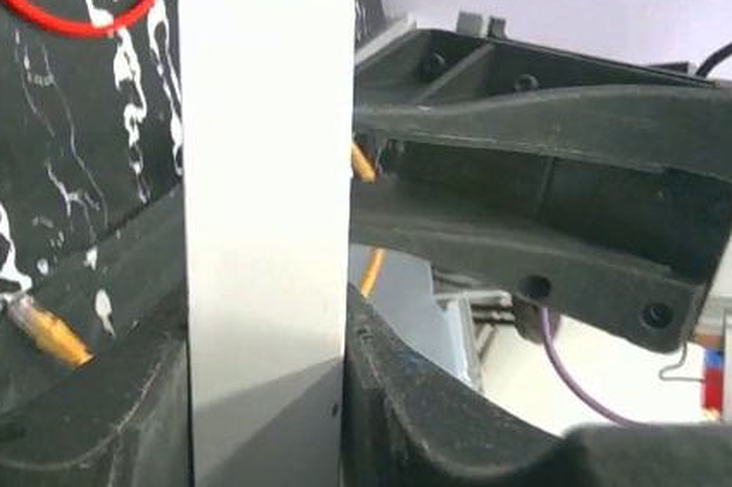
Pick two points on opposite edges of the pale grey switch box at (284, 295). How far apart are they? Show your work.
Actual span ≈ 2.2 cm
Opposite edges: (188, 295), (345, 295)
Apparent span = 345 - 188 = 157 px
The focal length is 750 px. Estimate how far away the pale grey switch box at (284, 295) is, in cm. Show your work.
Distance = focal length × actual span / apparent span = 750 × 2.2 / 157 = 10.5 cm
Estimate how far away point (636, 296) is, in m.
0.202
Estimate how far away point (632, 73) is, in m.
0.203
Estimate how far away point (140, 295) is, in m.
0.458
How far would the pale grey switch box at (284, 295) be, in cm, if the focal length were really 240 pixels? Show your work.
Distance = focal length × actual span / apparent span = 240 × 2.2 / 157 = 3.4 cm
